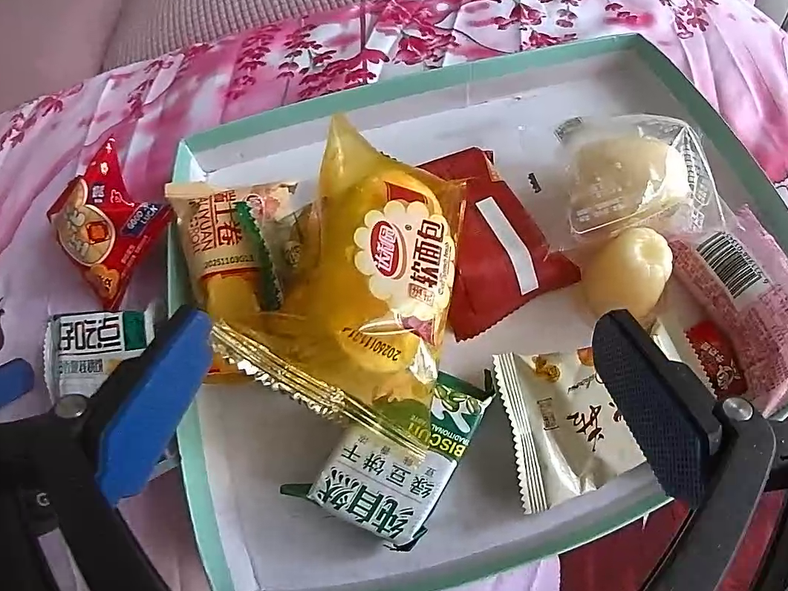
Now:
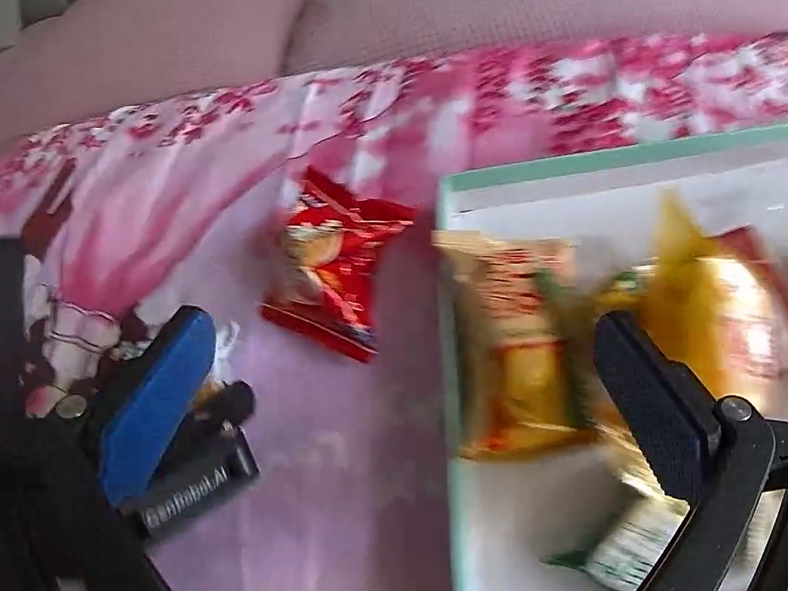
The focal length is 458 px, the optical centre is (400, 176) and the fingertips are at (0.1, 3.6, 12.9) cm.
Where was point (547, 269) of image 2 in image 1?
[247, 204]
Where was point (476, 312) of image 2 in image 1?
[188, 249]
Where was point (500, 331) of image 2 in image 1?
[202, 263]
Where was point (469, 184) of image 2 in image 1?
[205, 144]
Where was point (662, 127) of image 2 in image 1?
[409, 71]
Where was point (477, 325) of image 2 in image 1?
[190, 260]
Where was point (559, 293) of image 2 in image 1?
[258, 225]
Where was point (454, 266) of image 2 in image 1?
[176, 212]
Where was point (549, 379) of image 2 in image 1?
[241, 301]
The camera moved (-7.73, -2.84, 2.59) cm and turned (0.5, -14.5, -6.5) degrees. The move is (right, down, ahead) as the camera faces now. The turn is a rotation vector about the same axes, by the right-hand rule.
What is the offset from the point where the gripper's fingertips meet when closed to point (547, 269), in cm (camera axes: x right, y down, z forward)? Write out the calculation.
Match in image 1: (247, 204)
Lens distortion: too large to triangulate
Depth: about 17.6 cm
Right of the camera: about 6.0 cm
Down from the camera: about 3.8 cm
From the fingertips = (right, down, depth) - fingertips = (6.0, 3.8, 17.6) - (0.1, 3.6, 12.9) = (5.9, 0.2, 4.7) cm
Would closing now pinch that exact spot? no
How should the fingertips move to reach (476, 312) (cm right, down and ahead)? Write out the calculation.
Match in image 1: (188, 249)
Lens distortion: too large to triangulate
Depth: about 17.4 cm
Right of the camera: about 3.0 cm
Down from the camera: about 5.4 cm
From the fingertips = (right, down, depth) - fingertips = (3.0, 5.4, 17.4) - (0.1, 3.6, 12.9) = (2.9, 1.8, 4.5) cm
Would closing now pinch that exact spot? no
